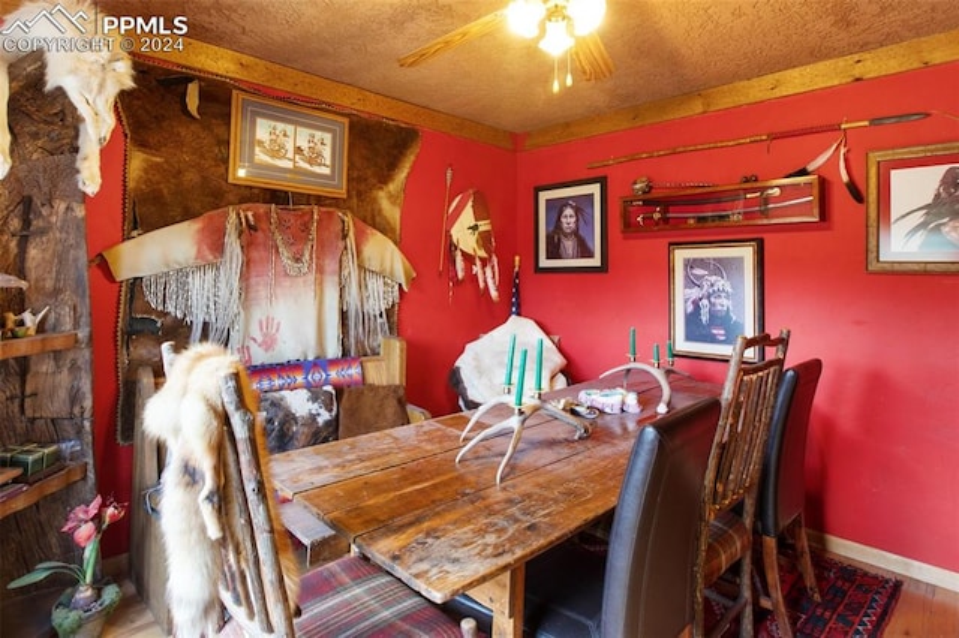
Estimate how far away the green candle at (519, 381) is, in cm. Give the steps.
Edge pixels: (523, 348), (517, 407)
True size ~ 17.0 cm
Size in the image = sqrt((523 - 517)**2 + (407 - 348)**2) = 59 px
Focal length ~ 540 px
Distance from the camera = focal length * true size / size in the image = 540 * 17.0 / 59 = 155.6 cm
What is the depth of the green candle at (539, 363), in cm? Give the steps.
Edge pixels: (540, 338), (538, 396)
True size ~ 16.6 cm
Size in the image = sqrt((540 - 538)**2 + (396 - 338)**2) = 58 px
Distance from the camera = focal length * true size / size in the image = 540 * 16.6 / 58 = 154.6 cm
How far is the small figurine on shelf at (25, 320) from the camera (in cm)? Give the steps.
Edge pixels: (3, 320), (49, 312)
True size ~ 16.0 cm
Size in the image = sqrt((49 - 3)**2 + (320 - 312)**2) = 47 px
Distance from the camera = focal length * true size / size in the image = 540 * 16.0 / 47 = 183.8 cm
